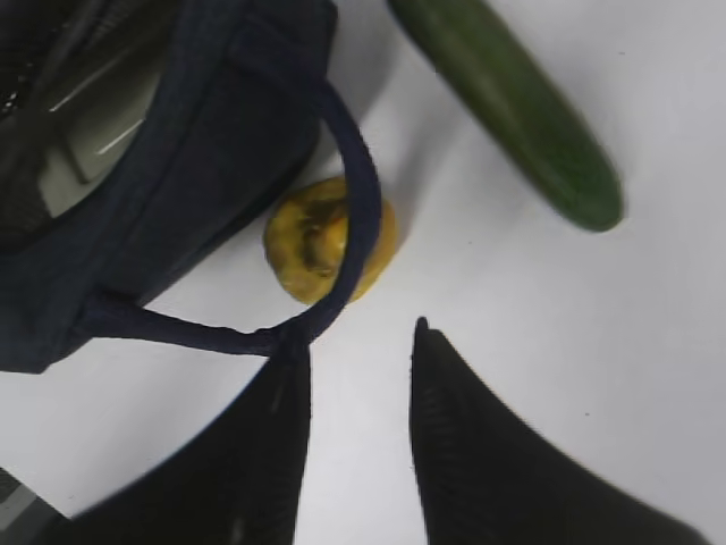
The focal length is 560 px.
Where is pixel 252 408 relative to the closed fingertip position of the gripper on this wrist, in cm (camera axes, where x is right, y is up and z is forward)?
(-1.6, 0.1, -3.4)

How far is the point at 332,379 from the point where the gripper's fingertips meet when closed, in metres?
0.23

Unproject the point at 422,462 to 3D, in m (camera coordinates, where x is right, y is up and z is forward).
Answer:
(0.011, -0.040, 0.107)

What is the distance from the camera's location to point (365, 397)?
0.34 metres

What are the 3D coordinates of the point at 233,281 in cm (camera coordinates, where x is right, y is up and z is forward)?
(-8.4, -1.8, 35.1)

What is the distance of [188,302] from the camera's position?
0.35 metres

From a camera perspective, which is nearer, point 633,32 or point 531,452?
point 531,452

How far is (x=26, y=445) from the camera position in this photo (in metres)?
0.36

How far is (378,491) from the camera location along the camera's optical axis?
1.116 ft

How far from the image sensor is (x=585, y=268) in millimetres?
333

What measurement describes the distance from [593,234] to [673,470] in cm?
14.3

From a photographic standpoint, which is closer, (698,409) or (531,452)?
(531,452)

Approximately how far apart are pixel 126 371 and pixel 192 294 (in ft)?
0.22

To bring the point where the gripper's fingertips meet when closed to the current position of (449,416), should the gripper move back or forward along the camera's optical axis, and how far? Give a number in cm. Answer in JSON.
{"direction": "back", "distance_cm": 3.6}

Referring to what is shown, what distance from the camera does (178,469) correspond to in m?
0.07

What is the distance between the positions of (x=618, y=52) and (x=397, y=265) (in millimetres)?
184

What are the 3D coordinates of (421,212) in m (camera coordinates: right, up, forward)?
(0.035, 0.024, 0.343)

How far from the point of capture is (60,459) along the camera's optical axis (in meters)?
0.36

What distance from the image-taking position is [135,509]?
6.2 cm

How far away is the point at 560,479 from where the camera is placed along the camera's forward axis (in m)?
0.07

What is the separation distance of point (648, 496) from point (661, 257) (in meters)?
0.14

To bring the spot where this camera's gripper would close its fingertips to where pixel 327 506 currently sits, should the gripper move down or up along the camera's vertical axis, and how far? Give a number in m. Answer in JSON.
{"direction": "down", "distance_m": 0.131}

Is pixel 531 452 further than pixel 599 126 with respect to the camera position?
No

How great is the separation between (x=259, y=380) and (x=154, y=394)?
0.29 m

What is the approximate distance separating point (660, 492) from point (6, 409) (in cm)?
40.8
